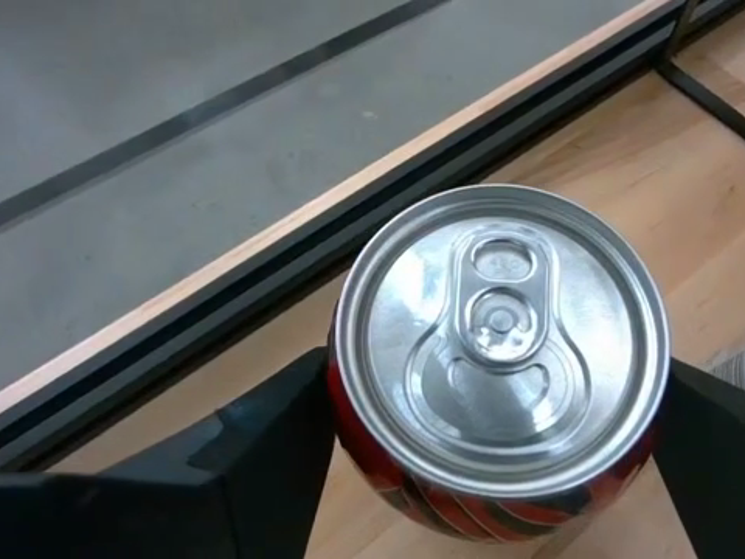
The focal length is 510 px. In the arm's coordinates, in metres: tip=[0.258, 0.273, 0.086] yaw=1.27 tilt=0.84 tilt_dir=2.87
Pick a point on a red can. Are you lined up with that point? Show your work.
Red can: at (503, 342)
Going straight down, the gripper lands at: (490, 372)
Error right in the image ≈ 0.000 m
Error up in the image ≈ -0.006 m, after correcting for the viewing angle (in raw pixels, the point is above the landing spot)
Image right, in the arm's axes = (cos(yaw), sin(yaw)) = (cos(1.27), sin(1.27)) = (0.296, 0.955)
Image up, in the arm's axes = (-sin(yaw), cos(yaw)) = (-0.955, 0.296)
Move = error right · image right + error up · image up = 0.000 · (0.296, 0.955) + (-0.006) · (-0.955, 0.296) = (0.006, -0.002) m
Target = tip + move = (0.258, 0.273) + (0.006, -0.002) = (0.264, 0.271) m
Distance to move = √(0.006² + (-0.002)²) = 0.006 m
Lined up (within 0.02 m)? 0.006 < 0.02, so yes
